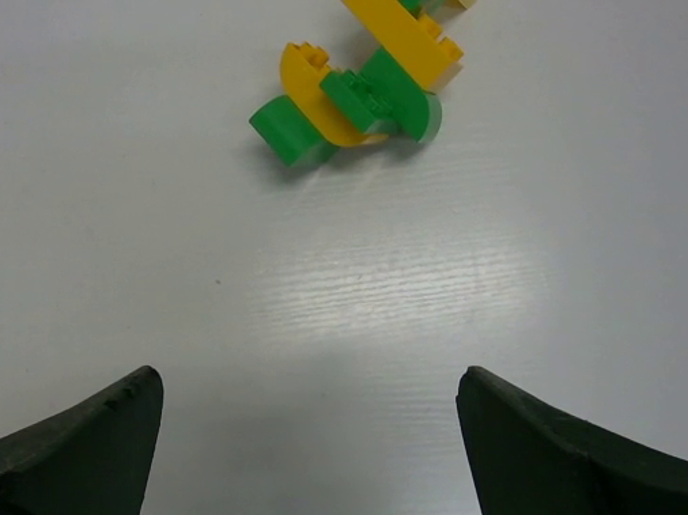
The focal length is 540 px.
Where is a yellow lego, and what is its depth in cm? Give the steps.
Position in the image: (303, 67)
Endpoints: (286, 45), (358, 145)
Size in pixels = √((358 − 286)² + (145 − 45)²) = 123 px
Physical size ≈ 6.1 cm
Distance from the camera = focal length × physical size / size in pixels = 540 × 6.1 / 123 = 26.8 cm
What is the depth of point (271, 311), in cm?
29.8
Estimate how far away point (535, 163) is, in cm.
30.4
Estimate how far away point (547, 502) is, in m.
0.092
